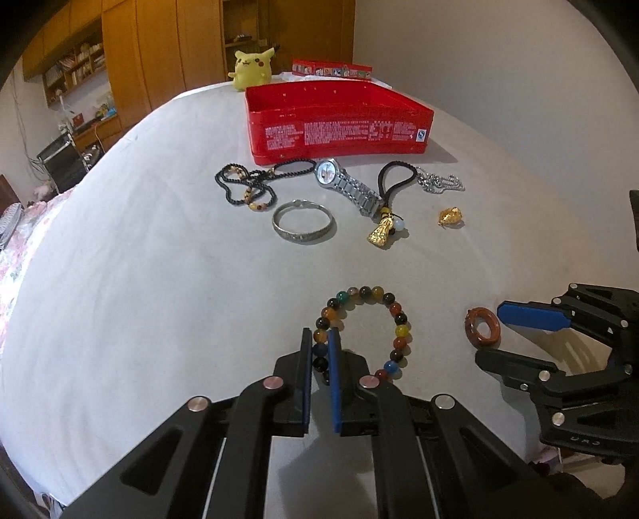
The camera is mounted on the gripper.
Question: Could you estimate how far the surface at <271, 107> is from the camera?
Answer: approximately 38.7 centimetres

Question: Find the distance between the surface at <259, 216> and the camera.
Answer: approximately 20.4 centimetres

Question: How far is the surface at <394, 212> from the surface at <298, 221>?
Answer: approximately 8.7 centimetres

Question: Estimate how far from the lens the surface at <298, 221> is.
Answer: approximately 20.0 centimetres

